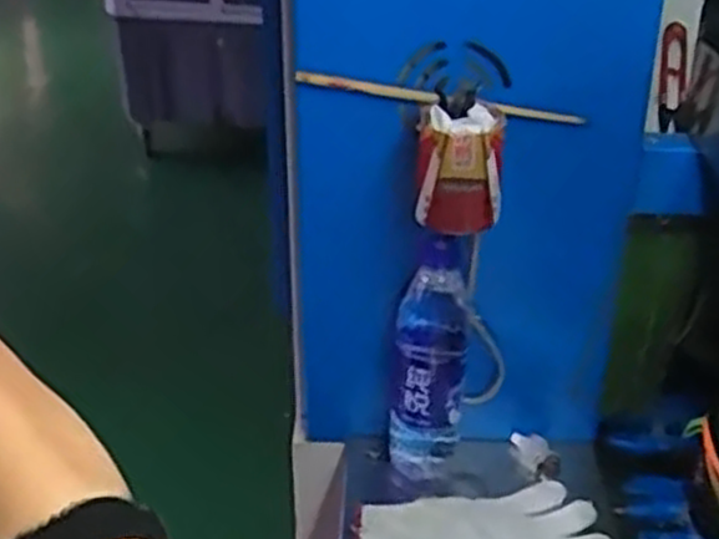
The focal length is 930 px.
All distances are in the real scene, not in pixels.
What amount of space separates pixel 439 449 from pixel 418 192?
253 mm

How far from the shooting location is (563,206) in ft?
2.788

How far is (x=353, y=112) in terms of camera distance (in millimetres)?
736

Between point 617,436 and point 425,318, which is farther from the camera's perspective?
point 617,436

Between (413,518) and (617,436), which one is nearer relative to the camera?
(413,518)

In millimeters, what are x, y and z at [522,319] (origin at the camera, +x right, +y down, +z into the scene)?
(161, 49, 902)

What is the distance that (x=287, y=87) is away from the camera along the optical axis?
0.756 meters

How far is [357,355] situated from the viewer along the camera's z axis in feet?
2.801

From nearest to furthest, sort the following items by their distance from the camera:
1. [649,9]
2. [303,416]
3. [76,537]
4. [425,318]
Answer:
1. [76,537]
2. [649,9]
3. [425,318]
4. [303,416]

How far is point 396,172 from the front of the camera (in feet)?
2.444

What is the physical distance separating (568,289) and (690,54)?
0.254 metres

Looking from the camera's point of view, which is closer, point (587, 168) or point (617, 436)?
point (587, 168)

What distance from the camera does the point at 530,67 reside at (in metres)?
0.813

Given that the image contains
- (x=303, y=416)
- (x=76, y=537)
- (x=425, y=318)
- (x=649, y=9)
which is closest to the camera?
(x=76, y=537)

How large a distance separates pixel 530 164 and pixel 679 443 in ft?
1.054

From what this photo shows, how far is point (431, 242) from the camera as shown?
0.739 meters

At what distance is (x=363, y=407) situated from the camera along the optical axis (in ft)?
2.839

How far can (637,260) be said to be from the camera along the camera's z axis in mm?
829

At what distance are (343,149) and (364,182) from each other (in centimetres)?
3.1

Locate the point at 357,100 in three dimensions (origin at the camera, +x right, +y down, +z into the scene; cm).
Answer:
(0.0, -13.3, 73.0)

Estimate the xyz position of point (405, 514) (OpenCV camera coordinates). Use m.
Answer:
(0.040, 0.201, 0.768)

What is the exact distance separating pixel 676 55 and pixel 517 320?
297 millimetres

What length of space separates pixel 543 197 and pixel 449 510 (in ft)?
0.969
